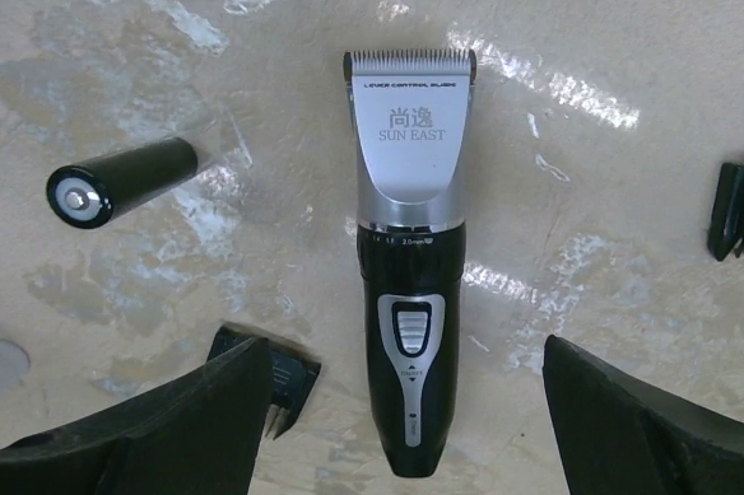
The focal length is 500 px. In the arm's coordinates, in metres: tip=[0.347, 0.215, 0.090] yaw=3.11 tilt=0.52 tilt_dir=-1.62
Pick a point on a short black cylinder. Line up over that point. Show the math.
Short black cylinder: at (91, 192)
Where the gripper would land: (406, 305)
Gap right in the image ≈ -0.087 m
Gap up in the image ≈ 0.045 m
Image right, in the arm's axes = (cos(yaw), sin(yaw)) = (cos(3.11), sin(3.11)) = (-1.000, 0.032)
Image up, in the arm's axes = (-sin(yaw), cos(yaw)) = (-0.032, -1.000)
Move = gap right · image right + gap up · image up = -0.087 · (-1.000, 0.032) + 0.045 · (-0.032, -1.000) = (0.086, -0.048) m
Target = tip + move = (0.347, 0.215) + (0.086, -0.048) = (0.433, 0.167) m
Distance to move = √(0.086² + (-0.048)²) = 0.098 m
Lined up before moving (within 0.02 m)? 0.098 ≥ 0.02, so no
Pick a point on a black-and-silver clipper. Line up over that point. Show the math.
Black-and-silver clipper: at (410, 94)
Where the gripper would land: (406, 305)
Gap right in the image ≈ 0.002 m
Gap up in the image ≈ 0.070 m
Image right, in the arm's axes = (cos(yaw), sin(yaw)) = (cos(3.11), sin(3.11)) = (-1.000, 0.032)
Image up, in the arm's axes = (-sin(yaw), cos(yaw)) = (-0.032, -1.000)
Move = gap right · image right + gap up · image up = 0.002 · (-1.000, 0.032) + 0.070 · (-0.032, -1.000) = (-0.004, -0.070) m
Target = tip + move = (0.347, 0.215) + (-0.004, -0.070) = (0.343, 0.145) m
Distance to move = √((-0.004)² + (-0.070)²) = 0.070 m
Lined up before moving (within 0.02 m)? 0.070 ≥ 0.02, so no
